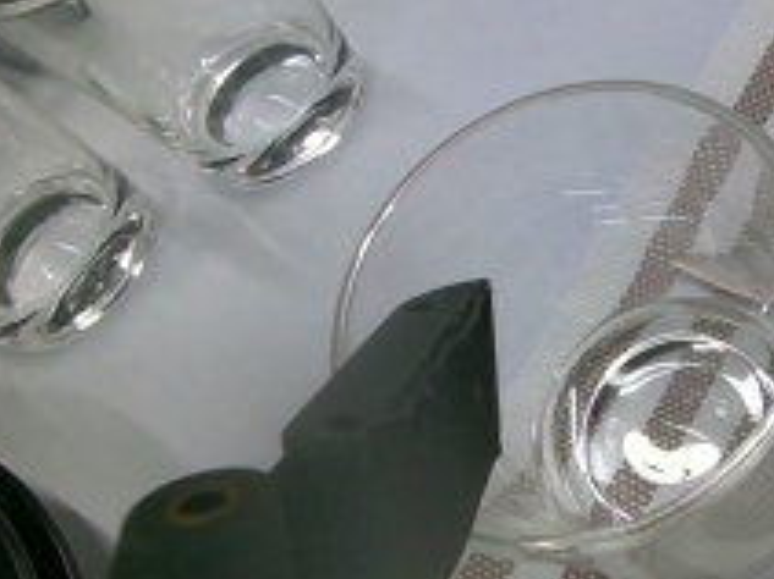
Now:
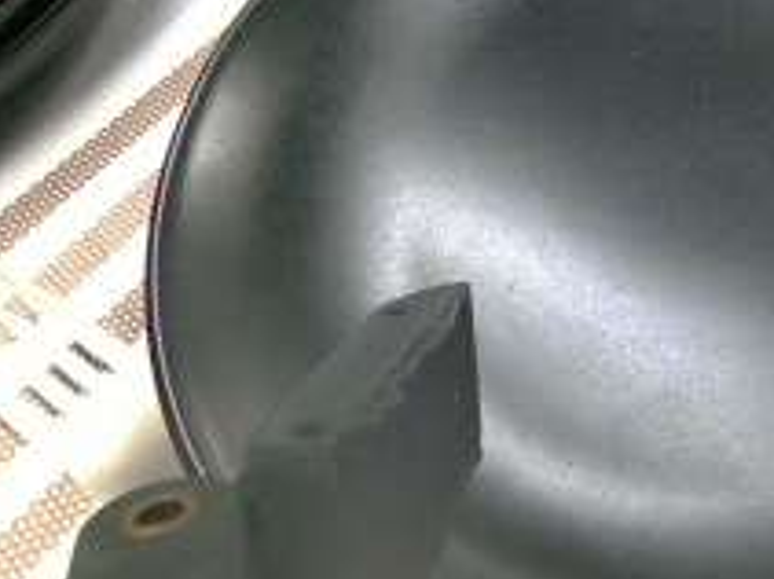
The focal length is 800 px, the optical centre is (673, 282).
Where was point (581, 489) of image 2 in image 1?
out of view
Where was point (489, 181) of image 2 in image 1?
out of view
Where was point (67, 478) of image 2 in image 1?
out of view
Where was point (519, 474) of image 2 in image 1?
out of view
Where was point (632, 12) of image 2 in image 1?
out of view
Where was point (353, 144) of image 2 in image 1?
out of view
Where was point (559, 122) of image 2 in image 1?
out of view
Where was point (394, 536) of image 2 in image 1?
on the gripper
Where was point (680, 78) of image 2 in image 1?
out of view
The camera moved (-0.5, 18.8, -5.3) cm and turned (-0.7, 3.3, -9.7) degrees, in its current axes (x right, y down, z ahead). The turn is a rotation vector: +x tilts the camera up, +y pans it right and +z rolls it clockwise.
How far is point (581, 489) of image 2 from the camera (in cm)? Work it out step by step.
Match in image 1: out of view, so can't triangulate
Depth by eye ≈ 13.0 cm
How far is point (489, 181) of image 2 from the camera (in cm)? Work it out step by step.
Match in image 1: out of view, so can't triangulate
Depth by eye ≈ 16.4 cm
